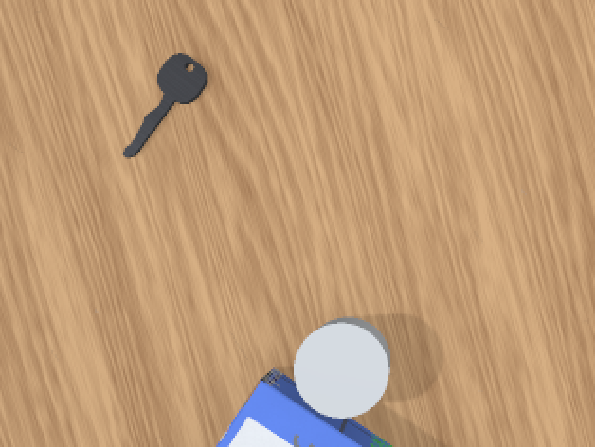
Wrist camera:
[request] For this image, determine the depth of the spot at pixel x=508, y=338.
[reply] 12.9 inches.
[request] How far away does the key at x=173, y=91 sit from the point where this was shot?
[reply] 13.8 inches.
[request] Looking at this photo, what's the depth of the spot at pixel x=207, y=184?
[reply] 13.8 inches.
[request] If I'm looking through this camera, how far away is the cylinder at x=343, y=368?
[reply] 11.9 inches.
[request] The spot at pixel x=537, y=194: more than 30 inches from the lens or not? Return a boolean.
[reply] False
[request] What is the distance between the camera and the spot at pixel x=304, y=21?
[reply] 13.7 inches.
[request] Distance, the key at x=173, y=91 to the spot at pixel x=402, y=411?
[reply] 6.8 inches.
[request] Depth estimate for the spot at pixel x=421, y=268, please.
[reply] 13.2 inches.
